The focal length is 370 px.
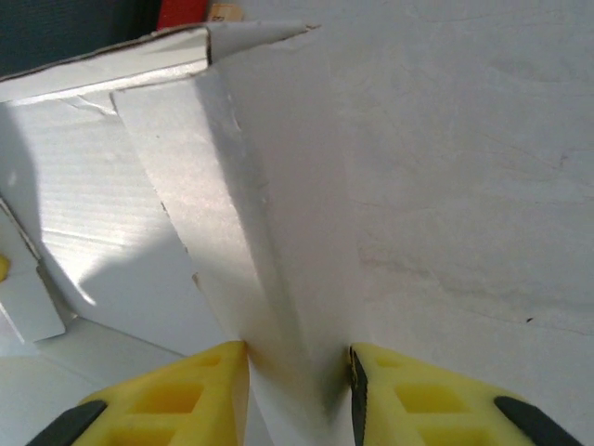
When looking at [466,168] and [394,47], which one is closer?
[466,168]

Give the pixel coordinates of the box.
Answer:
(140, 214)

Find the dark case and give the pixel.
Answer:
[75, 28]

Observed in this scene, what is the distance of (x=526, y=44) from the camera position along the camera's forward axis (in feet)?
0.788

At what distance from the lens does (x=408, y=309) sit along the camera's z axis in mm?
246

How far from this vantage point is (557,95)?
8.98 inches

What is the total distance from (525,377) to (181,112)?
0.244 m

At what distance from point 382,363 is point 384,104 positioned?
0.236 m

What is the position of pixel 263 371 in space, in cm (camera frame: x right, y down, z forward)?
(-0.7, 3.6, 9.0)

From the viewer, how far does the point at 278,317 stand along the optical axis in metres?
0.076

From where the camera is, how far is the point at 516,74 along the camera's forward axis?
9.44 inches

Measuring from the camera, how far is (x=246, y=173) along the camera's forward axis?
6.2 centimetres

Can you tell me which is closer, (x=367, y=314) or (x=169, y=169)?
(x=169, y=169)

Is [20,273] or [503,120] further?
[503,120]

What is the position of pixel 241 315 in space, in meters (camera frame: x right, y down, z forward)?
(-0.012, 0.021, 0.083)

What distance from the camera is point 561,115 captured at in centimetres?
22.6

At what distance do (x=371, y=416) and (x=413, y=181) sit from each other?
213mm

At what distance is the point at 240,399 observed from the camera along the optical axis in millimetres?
80

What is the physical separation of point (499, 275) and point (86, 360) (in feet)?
0.837
